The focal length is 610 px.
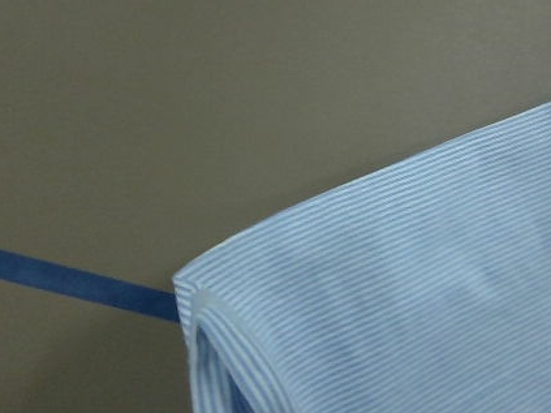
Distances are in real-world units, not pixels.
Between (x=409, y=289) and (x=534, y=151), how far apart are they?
0.323 feet

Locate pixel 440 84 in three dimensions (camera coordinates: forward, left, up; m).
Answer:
(0.289, -0.080, 0.059)

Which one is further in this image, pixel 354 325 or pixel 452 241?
pixel 452 241

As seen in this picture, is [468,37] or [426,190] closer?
[426,190]

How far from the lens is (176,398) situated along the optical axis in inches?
8.91

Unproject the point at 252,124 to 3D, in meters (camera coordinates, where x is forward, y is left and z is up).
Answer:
(0.257, 0.010, 0.035)

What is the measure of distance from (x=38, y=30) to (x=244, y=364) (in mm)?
158

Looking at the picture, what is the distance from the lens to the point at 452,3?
302 millimetres

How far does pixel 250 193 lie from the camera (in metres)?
0.25

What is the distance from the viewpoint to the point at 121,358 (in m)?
0.22

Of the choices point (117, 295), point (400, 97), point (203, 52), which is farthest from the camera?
point (400, 97)

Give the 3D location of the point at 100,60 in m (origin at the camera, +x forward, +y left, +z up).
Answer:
(0.244, 0.071, 0.059)

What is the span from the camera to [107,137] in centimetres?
23.9

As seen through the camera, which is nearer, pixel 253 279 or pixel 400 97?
pixel 253 279

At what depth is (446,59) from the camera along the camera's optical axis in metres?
0.29

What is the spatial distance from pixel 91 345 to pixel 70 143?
76mm

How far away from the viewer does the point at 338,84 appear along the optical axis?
0.27 metres

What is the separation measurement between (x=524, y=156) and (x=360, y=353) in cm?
12.6

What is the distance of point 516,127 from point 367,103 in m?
0.07

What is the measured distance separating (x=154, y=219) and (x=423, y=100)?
5.42 inches

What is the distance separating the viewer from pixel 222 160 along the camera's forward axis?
0.820 ft

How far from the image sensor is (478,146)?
0.921ft

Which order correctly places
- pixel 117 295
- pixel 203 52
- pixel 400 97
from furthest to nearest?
pixel 400 97
pixel 203 52
pixel 117 295
